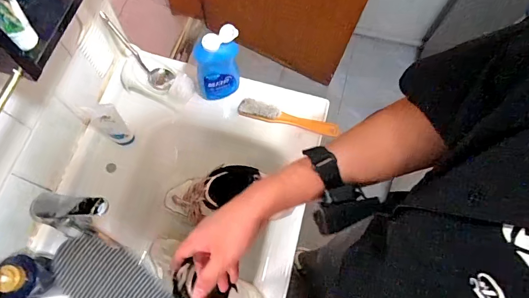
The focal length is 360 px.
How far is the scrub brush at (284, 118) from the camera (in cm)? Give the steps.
Edges: (239, 105), (340, 133)
Actual size across the view ~ 22.5 cm
Apparent size = sqrt((340 - 239)**2 + (133 - 105)**2) = 105 px
Depth = focal length * actual size / apparent size = 360 * 22.5 / 105 = 77.1 cm
